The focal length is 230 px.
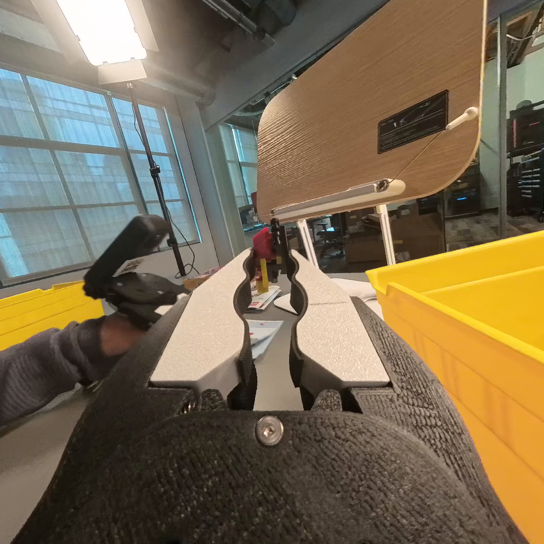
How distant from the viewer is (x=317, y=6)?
221.4cm

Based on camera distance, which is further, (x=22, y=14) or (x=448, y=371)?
(x=22, y=14)

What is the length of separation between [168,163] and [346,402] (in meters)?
4.117

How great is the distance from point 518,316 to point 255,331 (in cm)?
27.1

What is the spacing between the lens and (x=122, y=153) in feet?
9.760

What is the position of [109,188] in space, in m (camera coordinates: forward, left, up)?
(2.849, 2.032, 1.042)

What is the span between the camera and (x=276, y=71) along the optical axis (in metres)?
2.629

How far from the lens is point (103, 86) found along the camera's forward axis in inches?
108.88

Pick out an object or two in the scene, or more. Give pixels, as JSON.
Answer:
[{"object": "yellow bin", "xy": [471, 309]}]

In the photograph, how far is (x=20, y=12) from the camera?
1.639 meters

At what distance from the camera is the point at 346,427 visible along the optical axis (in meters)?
0.051

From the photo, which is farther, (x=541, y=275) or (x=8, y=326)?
(x=8, y=326)

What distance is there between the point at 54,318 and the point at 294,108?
647mm

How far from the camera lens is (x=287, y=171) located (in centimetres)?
40.1

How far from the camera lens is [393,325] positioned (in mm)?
163

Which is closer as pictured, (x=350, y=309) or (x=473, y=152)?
(x=350, y=309)

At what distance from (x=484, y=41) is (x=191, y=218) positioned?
3881 millimetres

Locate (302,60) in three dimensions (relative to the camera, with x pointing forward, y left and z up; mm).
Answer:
(2436, -322, 2261)
